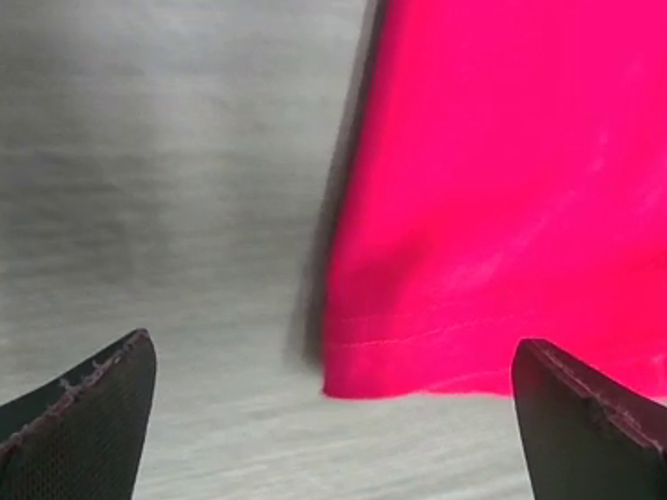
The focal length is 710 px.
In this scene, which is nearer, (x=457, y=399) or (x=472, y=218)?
(x=472, y=218)

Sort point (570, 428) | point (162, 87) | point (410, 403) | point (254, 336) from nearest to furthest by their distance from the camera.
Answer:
point (570, 428) < point (162, 87) < point (254, 336) < point (410, 403)

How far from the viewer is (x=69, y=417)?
0.100 metres

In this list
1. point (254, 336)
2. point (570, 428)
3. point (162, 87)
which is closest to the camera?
point (570, 428)

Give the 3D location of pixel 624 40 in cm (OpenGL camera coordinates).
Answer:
(7.8, 5.6, -18.9)

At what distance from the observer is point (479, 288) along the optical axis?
0.191 m

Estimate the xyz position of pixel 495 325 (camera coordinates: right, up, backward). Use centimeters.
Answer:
(4.5, -2.1, -19.7)

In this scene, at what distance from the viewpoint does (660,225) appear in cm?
21.5

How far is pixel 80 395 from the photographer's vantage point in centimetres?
10.5

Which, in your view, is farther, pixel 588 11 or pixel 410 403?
pixel 410 403

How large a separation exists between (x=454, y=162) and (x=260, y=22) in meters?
0.059

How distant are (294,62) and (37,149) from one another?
5.7cm

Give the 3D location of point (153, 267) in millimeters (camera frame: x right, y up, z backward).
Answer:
(-40, -4, -161)

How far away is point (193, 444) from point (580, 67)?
140mm

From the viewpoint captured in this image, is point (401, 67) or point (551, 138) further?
point (551, 138)

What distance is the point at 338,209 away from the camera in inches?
6.90

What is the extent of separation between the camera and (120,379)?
4.88 inches

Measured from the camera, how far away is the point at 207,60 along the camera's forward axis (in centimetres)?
15.0

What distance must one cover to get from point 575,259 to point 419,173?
0.205 feet

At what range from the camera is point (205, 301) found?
0.169 metres

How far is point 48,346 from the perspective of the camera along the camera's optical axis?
0.158 m

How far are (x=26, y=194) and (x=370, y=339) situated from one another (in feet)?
0.285

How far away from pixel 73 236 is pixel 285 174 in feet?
0.159
